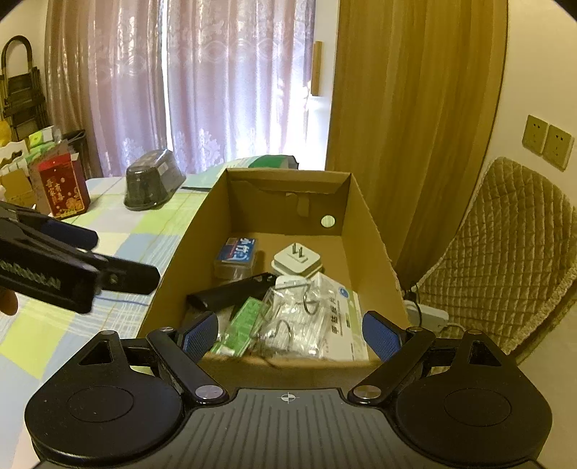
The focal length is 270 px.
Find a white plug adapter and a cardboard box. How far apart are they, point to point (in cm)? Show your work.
White plug adapter: at (295, 259), depth ≈ 40.0 cm
Cardboard box: at (279, 207), depth ≈ 46.3 cm
Gap in the image plane ≈ 9.1 cm
Depth gap = 46.3 - 40.0 = 6.3 cm
Total distance = sqrt(gap in the image plane^2 + depth gap^2) = sqrt(9.1^2 + 6.3^2) = 11.1 cm
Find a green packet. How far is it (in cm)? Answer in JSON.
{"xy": [235, 342], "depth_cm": 25.5}
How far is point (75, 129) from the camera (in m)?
1.33
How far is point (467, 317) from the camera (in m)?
0.60
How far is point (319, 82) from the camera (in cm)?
82.3
